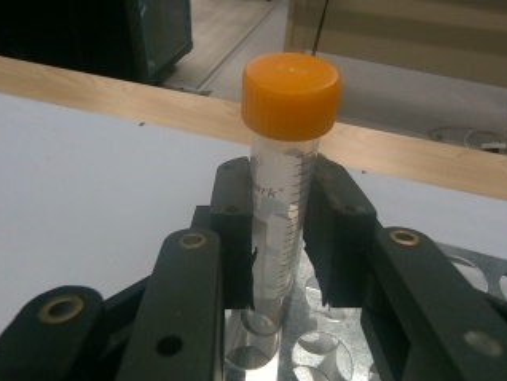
How much is the width of the orange screw cap located at (290, 91)?
Answer:
Just about 1.8 centimeters.
How far from the centrifuge tube located at (282, 184) is the orange screw cap located at (290, 91)?
Answer:
Somewhere around 2.2 centimeters.
